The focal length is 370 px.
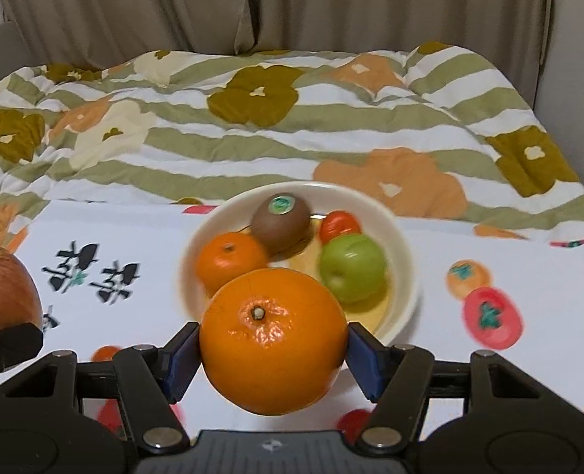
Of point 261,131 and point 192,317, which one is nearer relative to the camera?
point 192,317

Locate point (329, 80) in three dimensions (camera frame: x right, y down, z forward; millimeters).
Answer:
(91, -369, 826)

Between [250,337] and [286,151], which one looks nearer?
[250,337]

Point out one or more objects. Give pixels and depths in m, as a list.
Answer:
- fruit-print tablecloth (575, 358): 0.238 m

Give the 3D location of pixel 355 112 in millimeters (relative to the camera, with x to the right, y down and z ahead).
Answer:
(139, -268, 766)

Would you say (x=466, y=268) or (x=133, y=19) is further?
(x=133, y=19)

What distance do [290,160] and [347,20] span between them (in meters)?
0.718

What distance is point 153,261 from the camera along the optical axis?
344mm

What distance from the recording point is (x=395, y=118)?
749 mm

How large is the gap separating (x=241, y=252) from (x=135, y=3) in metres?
1.263

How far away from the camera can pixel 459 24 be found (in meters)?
1.032

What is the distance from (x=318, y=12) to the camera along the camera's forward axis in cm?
108.0

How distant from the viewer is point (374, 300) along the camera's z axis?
11.48 inches

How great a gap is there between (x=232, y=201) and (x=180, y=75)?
0.917m

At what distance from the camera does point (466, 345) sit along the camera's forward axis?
26.4 centimetres

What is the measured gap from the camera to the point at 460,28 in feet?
3.418

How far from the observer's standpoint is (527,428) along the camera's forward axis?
52 mm

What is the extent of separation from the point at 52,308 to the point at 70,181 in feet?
1.935
